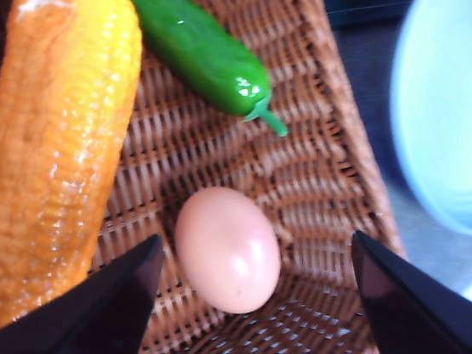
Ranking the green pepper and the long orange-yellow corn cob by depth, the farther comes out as the green pepper.
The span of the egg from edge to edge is 44 mm.
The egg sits 157 mm from the camera.
